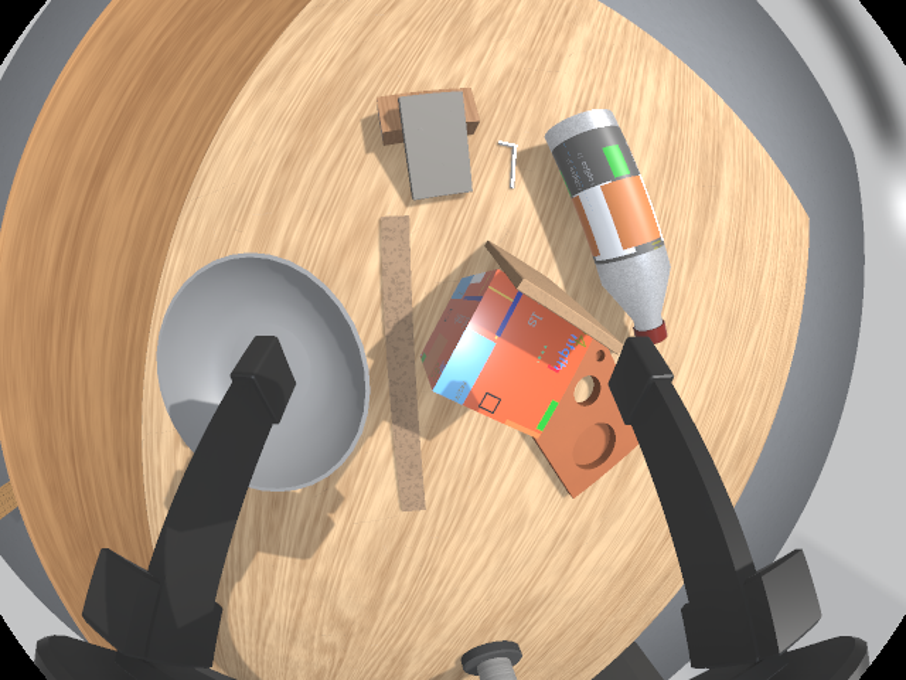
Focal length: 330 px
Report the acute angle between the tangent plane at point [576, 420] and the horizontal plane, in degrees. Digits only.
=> 0
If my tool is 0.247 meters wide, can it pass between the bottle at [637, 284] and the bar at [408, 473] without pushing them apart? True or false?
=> False
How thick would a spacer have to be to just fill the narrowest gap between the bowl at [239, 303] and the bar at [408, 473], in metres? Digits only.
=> 0.030
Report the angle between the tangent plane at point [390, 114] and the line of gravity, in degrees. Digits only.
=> 90
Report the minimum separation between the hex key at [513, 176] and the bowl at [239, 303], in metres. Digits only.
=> 0.161
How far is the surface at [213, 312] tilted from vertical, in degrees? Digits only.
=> 49
